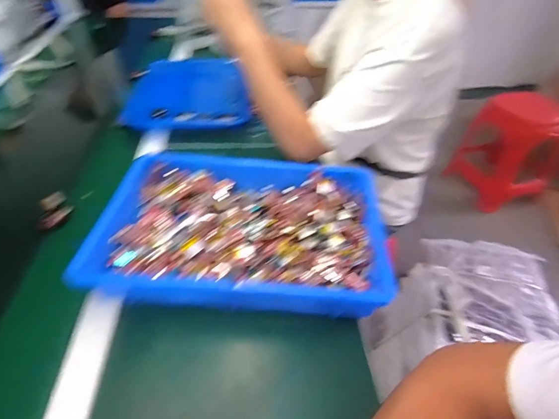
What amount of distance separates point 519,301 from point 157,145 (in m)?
1.067

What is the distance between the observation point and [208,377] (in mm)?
469

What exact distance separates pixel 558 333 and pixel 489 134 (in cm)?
87.5

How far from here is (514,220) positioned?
1553 mm

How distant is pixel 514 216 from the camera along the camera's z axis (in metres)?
1.544

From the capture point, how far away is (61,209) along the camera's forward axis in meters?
0.535

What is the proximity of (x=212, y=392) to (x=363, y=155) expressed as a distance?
1.808 feet

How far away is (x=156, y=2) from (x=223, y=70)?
62.1 centimetres

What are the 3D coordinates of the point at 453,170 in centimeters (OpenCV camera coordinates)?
(81.6, -18.3, 160.7)

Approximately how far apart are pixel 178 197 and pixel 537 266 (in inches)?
43.44

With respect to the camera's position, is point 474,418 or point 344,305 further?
point 344,305

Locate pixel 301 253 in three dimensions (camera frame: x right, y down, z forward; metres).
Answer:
(0.029, 0.060, 0.471)

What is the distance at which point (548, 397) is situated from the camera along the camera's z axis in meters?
0.264

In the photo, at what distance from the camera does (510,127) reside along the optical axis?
1427mm

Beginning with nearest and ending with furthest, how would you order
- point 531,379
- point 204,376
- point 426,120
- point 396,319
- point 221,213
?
point 531,379, point 204,376, point 221,213, point 426,120, point 396,319

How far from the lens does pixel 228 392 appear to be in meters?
0.469

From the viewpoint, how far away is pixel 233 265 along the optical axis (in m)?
0.451

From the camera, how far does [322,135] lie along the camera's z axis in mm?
599

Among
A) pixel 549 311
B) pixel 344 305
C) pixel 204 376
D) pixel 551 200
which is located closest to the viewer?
pixel 344 305

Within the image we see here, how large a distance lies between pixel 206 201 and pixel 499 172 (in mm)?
1509

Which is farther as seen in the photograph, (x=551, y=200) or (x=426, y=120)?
(x=551, y=200)

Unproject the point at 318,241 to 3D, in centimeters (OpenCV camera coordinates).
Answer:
(5.5, 4.4, 48.0)
